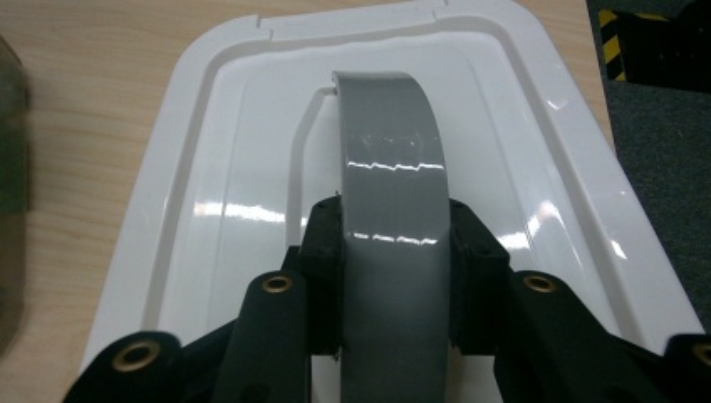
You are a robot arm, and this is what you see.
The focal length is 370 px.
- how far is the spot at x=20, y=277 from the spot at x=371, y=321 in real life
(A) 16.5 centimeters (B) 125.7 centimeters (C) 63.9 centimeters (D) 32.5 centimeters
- A
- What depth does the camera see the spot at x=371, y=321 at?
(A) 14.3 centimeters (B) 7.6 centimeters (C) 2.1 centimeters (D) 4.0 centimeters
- B
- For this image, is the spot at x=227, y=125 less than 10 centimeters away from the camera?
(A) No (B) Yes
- A
